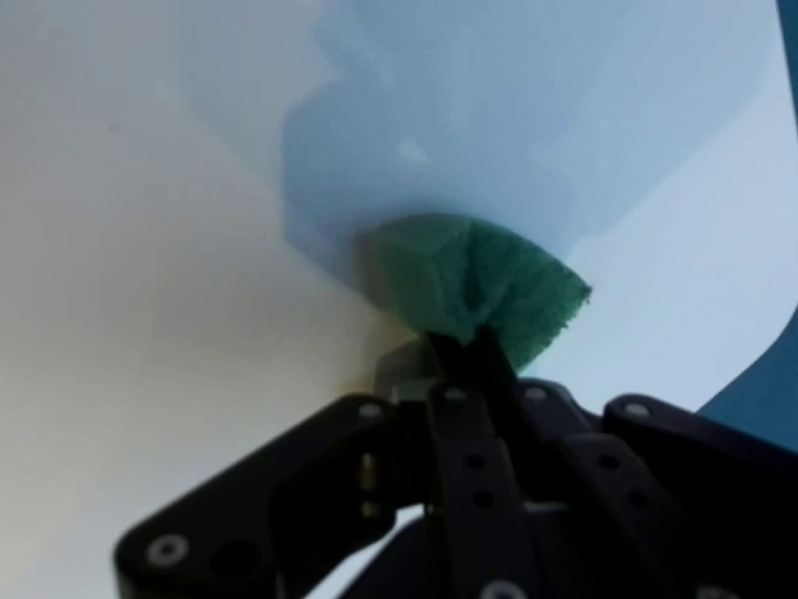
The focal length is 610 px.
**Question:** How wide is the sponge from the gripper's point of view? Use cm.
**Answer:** Approximately 3.1 centimeters.

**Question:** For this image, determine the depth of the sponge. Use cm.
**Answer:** Approximately 15.4 centimeters.

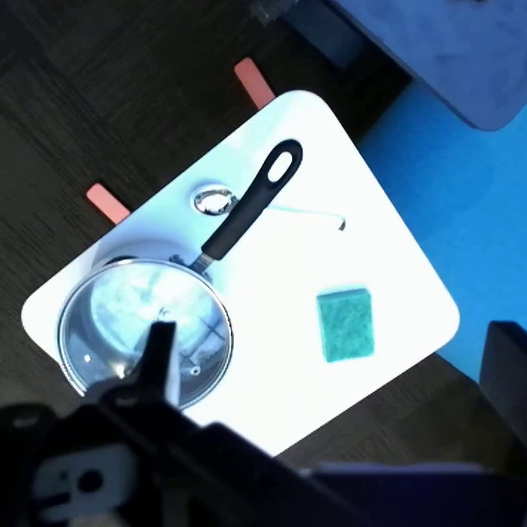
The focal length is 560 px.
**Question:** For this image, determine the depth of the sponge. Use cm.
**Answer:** Approximately 66.2 centimeters.

